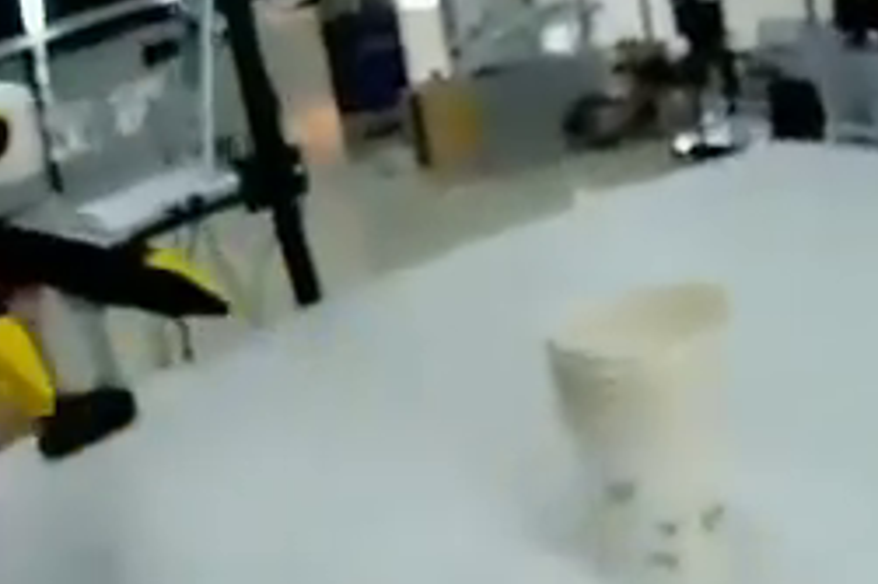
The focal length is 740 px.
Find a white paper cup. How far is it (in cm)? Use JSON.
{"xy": [645, 547], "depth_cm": 30.3}
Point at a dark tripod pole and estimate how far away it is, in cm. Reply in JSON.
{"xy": [274, 173], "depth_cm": 78.9}
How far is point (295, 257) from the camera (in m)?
0.848
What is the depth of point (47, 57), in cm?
492.3
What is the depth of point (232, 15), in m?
0.708
